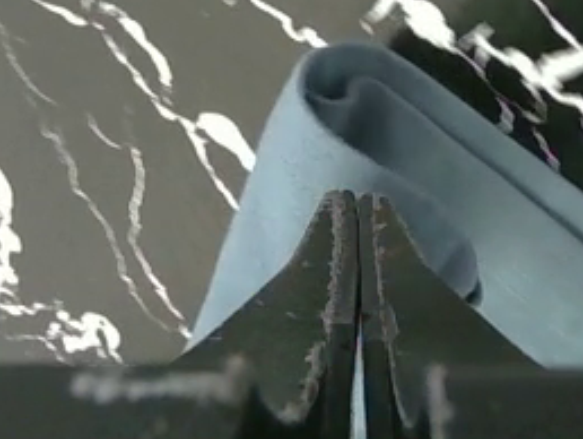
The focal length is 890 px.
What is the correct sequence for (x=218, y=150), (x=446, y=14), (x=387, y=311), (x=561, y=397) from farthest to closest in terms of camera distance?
(x=218, y=150) > (x=446, y=14) > (x=387, y=311) > (x=561, y=397)

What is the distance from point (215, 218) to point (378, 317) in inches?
6.99

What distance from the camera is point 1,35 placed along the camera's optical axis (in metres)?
0.31

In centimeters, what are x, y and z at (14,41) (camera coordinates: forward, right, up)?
(30.9, -9.6, 6.2)

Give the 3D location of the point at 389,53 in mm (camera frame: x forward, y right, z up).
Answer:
(205, 23, 39)

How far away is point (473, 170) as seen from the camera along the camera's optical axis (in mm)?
200

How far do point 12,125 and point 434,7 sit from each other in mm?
180

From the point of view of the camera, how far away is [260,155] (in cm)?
23.3

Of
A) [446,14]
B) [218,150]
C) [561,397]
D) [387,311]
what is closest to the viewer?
[561,397]

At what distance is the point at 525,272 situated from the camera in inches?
7.96

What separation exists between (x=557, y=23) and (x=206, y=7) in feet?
0.34

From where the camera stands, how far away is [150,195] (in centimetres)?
28.5

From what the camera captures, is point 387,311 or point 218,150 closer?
point 387,311

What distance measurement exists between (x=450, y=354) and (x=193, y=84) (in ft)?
0.62

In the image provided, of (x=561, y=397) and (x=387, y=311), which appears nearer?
(x=561, y=397)

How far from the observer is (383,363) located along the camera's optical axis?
0.08m

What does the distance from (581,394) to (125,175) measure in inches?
10.41

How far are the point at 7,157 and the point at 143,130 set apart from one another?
75 millimetres

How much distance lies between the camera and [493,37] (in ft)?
0.64

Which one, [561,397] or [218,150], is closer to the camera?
[561,397]

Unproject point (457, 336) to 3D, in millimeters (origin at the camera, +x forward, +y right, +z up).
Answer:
(88, 16, -11)

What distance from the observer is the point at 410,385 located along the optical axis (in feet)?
0.24

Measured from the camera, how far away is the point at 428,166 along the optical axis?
0.21 metres
